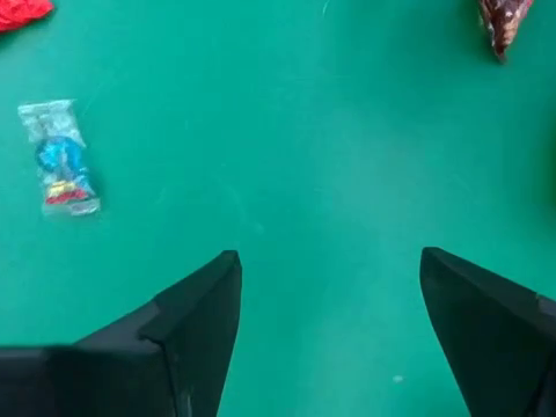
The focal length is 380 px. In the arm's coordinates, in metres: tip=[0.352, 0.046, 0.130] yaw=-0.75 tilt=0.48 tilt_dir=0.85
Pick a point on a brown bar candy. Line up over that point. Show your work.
Brown bar candy: at (510, 16)
Spot straight below the gripper: (313, 263)
Error right in the picture ~ 0.121 m
Error up in the picture ~ 0.153 m
Picture right, in the arm's axes = (cos(yaw), sin(yaw)) = (cos(-0.75), sin(-0.75)) = (0.732, -0.682)
Picture up, in the arm's axes = (-sin(yaw), cos(yaw)) = (0.682, 0.732)
Move = error right * picture right + error up * picture up = 0.121 * (0.732, -0.682) + 0.153 * (0.682, 0.732) = (0.193, 0.029) m
Goal = tip + move = (0.352, 0.046) + (0.193, 0.029) = (0.545, 0.075) m
Length of the move = sqrt(0.193**2 + 0.029**2) = 0.195 m
Lined up already (within 0.02 m)? 0.195 >= 0.02, so no
